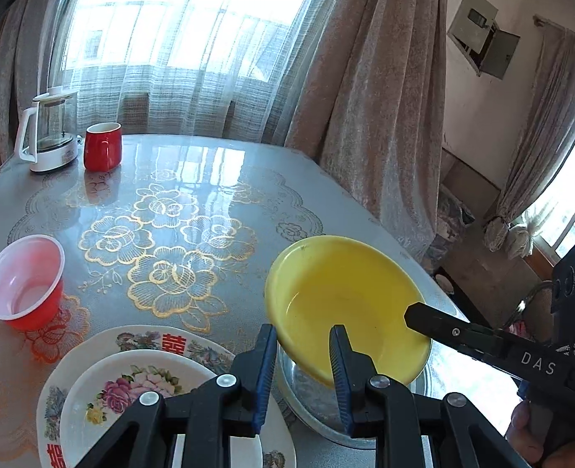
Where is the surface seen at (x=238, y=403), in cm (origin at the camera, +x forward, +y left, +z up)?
(6.7, 1.6, -5.3)

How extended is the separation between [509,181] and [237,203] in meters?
1.96

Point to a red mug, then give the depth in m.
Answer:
(102, 146), 0.385 m

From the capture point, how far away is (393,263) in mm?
184

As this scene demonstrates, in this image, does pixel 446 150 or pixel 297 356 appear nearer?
pixel 297 356

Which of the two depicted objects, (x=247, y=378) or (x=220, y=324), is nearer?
(x=247, y=378)

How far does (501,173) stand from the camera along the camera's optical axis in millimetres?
1499

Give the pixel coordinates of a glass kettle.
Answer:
(51, 128)

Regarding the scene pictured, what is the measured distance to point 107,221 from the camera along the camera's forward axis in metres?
0.32

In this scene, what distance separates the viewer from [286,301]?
162 mm

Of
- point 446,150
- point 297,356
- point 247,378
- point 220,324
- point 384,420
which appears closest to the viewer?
point 384,420

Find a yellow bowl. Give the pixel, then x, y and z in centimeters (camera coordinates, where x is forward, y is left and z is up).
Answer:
[342,302], at (18.4, -4.1, -5.1)

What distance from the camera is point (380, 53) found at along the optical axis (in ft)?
2.43

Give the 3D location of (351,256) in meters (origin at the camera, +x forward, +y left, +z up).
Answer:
(0.190, -0.048, -0.017)

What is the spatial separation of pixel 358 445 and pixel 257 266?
259 millimetres

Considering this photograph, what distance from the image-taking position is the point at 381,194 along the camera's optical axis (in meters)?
1.04

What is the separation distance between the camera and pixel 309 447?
0.564 feet

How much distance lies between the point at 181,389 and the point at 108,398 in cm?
6.7

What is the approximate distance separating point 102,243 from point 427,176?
1.45 meters

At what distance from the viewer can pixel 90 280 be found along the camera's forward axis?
237 mm

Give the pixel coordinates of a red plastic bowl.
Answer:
(24, 281)

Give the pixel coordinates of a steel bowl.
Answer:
(326, 411)
